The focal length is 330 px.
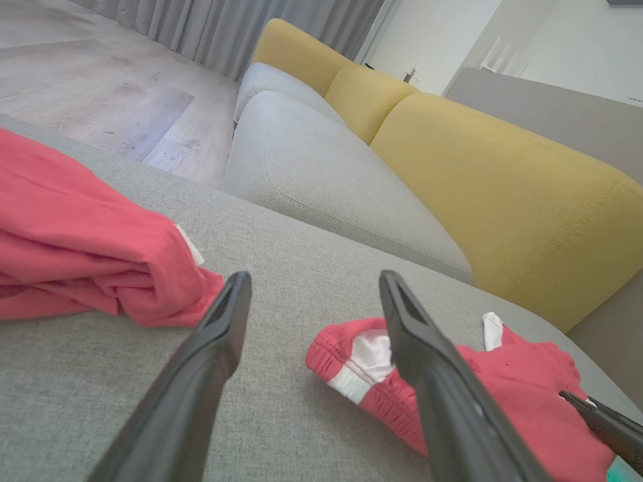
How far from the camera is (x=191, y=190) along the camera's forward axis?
1.115ft

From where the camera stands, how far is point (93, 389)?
13.3 cm

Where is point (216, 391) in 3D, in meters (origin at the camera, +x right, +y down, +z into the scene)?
(-0.023, 0.034, 0.071)

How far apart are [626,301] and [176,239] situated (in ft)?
3.429

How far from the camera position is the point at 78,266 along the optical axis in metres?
0.131

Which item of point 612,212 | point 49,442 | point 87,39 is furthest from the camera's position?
point 87,39

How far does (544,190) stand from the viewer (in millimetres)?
748

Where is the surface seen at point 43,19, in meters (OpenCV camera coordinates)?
(-1.652, -1.325, 1.863)

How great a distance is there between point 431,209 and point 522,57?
1.289m

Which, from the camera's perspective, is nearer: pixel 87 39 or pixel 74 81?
pixel 74 81

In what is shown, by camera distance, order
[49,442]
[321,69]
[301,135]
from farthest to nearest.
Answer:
[321,69] → [301,135] → [49,442]

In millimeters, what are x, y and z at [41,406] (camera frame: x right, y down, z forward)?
(-110, 65, 119)

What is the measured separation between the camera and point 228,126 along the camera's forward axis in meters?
1.886

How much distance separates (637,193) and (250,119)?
99.5 centimetres

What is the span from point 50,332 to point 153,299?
1.94 inches

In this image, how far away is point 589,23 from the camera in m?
1.453

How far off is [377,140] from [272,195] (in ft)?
3.799

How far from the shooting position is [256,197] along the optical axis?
1.915ft

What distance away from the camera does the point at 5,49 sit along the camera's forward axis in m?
1.274

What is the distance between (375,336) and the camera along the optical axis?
18.7 cm

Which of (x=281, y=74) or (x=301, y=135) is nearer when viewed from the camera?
(x=301, y=135)

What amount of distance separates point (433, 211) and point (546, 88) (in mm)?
702
